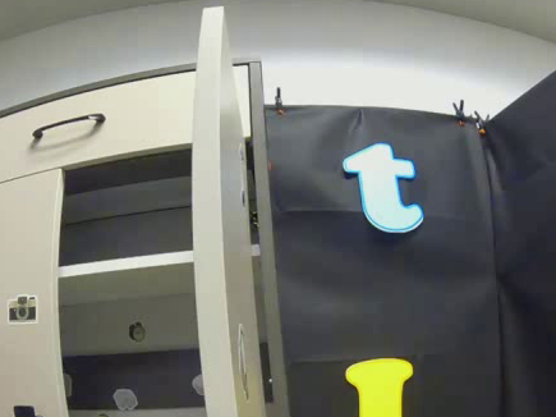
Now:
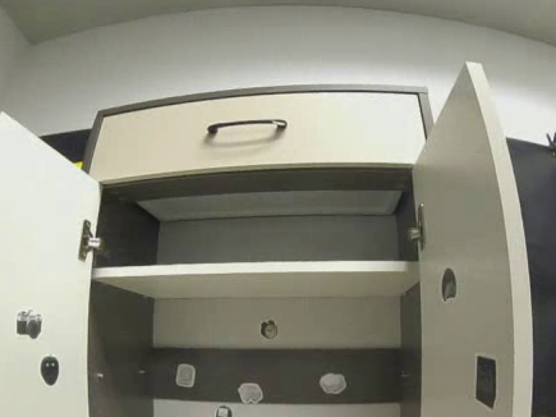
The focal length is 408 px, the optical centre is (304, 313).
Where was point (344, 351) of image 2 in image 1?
hidden
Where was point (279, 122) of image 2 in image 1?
[96, 116]
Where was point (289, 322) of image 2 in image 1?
[155, 323]
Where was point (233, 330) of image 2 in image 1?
[102, 335]
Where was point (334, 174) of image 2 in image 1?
[151, 162]
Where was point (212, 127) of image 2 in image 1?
[38, 131]
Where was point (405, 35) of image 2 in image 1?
[308, 18]
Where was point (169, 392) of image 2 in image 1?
hidden
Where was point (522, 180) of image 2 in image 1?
[419, 151]
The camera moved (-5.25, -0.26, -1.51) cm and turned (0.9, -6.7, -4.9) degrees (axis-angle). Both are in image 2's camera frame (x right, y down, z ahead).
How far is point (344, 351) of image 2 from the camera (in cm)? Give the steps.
Match in image 1: hidden, so can't triangulate
Estimated depth ≈ 25.2 cm
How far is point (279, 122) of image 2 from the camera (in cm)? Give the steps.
Match in image 1: (96, 116)
Lens distortion: too large to triangulate
Estimated depth ≈ 16.5 cm
